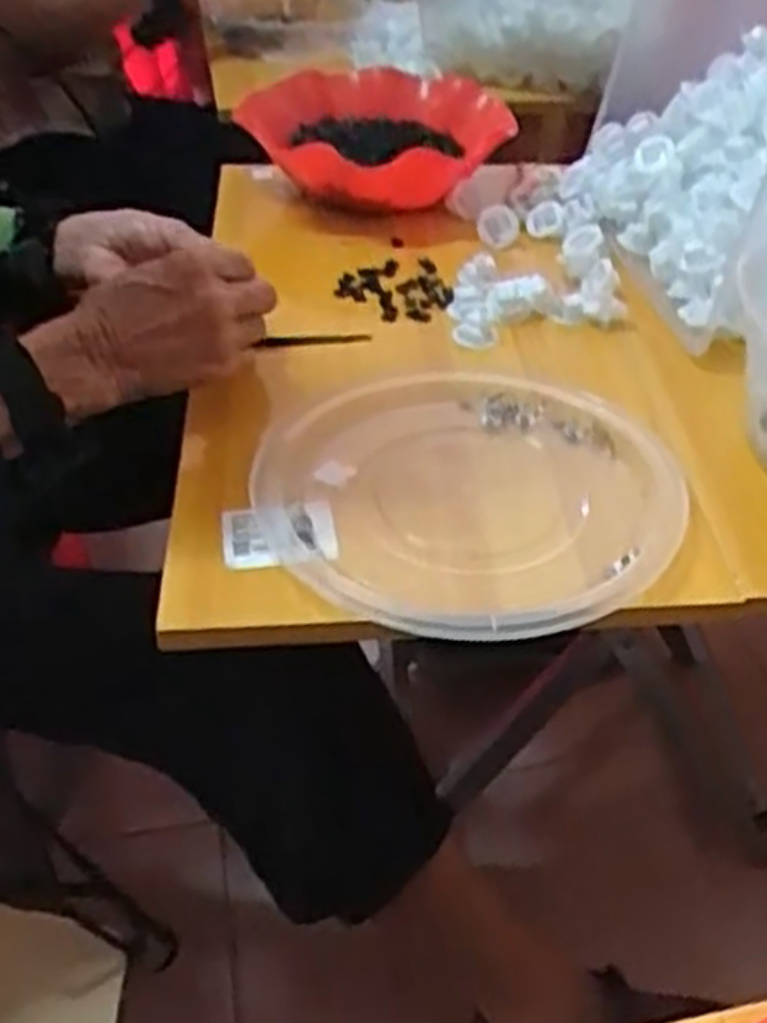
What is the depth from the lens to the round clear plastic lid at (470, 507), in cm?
63.7
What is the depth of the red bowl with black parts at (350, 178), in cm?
102.4
